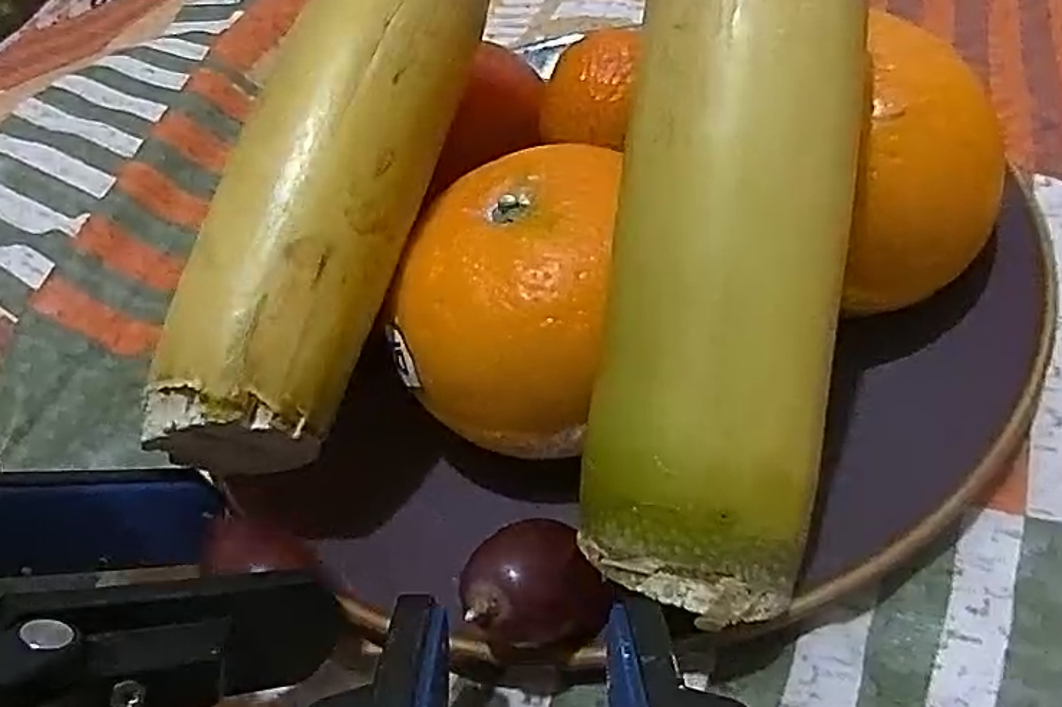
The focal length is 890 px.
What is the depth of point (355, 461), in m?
0.178
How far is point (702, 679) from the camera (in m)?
0.134
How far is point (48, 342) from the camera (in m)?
0.231
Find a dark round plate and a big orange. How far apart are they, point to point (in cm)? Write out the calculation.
Dark round plate: at (930, 385), depth ≈ 15.3 cm
Big orange: at (500, 294), depth ≈ 14.7 cm
Offset across the image ≈ 8.1 cm
Depth offset = 15.3 - 14.7 = 0.6 cm
Total distance = √(offset across the image² + depth offset²) = √(8.1² + 0.6²) = 8.1 cm
